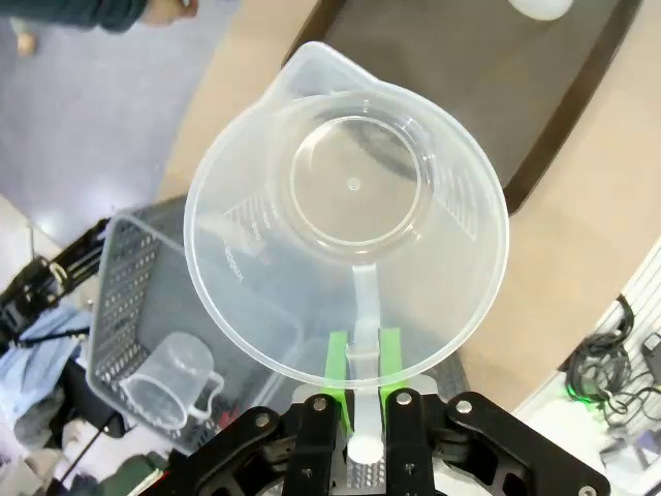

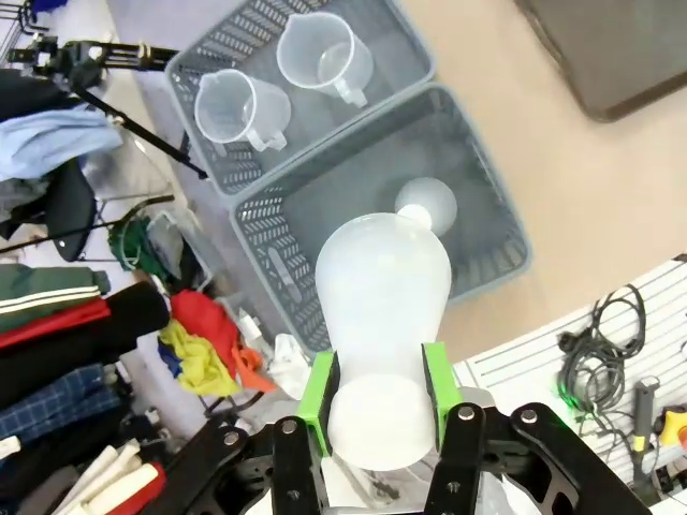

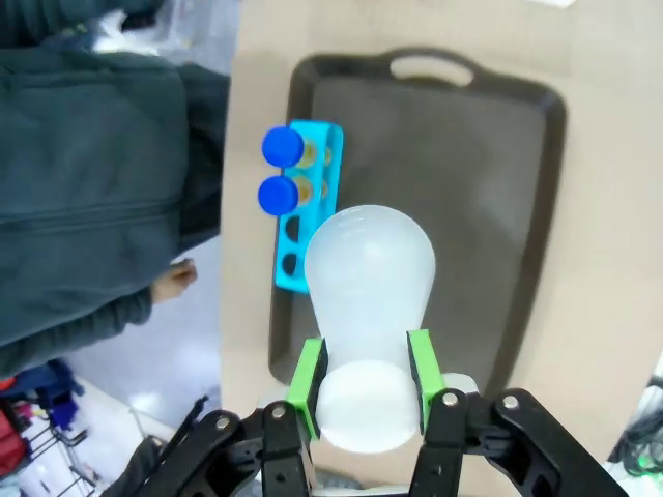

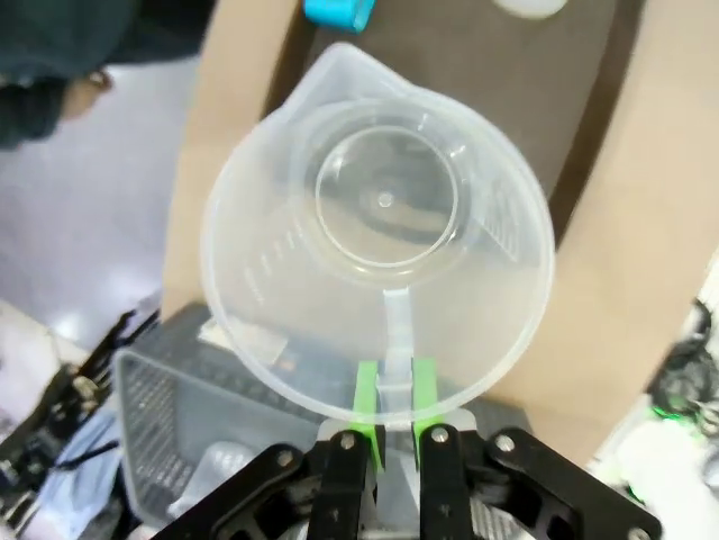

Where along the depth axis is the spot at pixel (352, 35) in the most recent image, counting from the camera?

about 31cm

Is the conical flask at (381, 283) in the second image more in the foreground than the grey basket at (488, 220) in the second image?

yes

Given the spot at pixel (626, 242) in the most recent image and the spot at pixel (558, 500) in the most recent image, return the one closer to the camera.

the spot at pixel (558, 500) in the most recent image

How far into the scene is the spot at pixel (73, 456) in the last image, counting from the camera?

about 132cm

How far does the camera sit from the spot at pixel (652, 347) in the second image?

about 58cm

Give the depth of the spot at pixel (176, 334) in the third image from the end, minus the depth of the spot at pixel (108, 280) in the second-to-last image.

116cm

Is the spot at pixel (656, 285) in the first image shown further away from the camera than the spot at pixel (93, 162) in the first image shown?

no

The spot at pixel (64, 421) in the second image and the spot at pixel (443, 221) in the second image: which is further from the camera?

the spot at pixel (64, 421) in the second image

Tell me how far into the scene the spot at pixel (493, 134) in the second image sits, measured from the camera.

about 48cm

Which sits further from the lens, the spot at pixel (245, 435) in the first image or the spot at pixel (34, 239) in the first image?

the spot at pixel (34, 239) in the first image

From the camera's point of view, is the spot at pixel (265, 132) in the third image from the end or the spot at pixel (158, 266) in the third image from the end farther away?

the spot at pixel (158, 266) in the third image from the end

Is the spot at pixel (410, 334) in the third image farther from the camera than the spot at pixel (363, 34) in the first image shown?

no

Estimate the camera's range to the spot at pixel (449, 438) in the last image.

about 10cm

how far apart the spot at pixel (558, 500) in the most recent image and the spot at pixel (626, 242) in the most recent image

about 37cm

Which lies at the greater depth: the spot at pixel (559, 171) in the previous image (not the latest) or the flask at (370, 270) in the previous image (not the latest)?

the spot at pixel (559, 171) in the previous image (not the latest)

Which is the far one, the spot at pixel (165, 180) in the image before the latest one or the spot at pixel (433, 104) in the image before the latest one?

the spot at pixel (165, 180) in the image before the latest one

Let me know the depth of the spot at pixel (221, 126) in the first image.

about 41cm

